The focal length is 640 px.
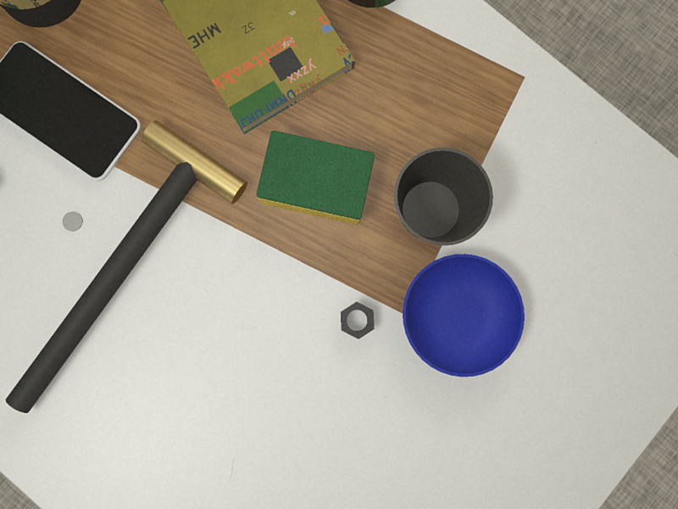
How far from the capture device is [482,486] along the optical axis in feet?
2.071

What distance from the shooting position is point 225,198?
63.8 cm

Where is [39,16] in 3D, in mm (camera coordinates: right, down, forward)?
(-301, -239, 646)

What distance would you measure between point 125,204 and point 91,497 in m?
0.288

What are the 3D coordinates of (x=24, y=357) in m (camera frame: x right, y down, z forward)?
(-0.311, 0.102, 0.635)

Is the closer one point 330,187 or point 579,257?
point 330,187

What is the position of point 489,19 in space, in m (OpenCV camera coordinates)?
(0.159, -0.248, 0.680)

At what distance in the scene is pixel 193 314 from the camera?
0.642 m

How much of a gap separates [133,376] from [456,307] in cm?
32.8

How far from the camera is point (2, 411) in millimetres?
629

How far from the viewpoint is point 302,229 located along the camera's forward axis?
25.68 inches

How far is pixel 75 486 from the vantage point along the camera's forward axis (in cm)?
62.3

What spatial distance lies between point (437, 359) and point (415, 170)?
18.4cm

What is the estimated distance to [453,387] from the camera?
2.101 feet

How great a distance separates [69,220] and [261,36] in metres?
0.268

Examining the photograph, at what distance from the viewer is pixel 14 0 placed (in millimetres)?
611

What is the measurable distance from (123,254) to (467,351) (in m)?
0.350

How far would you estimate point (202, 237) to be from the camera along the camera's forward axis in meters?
0.650

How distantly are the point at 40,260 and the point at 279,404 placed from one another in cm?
28.0
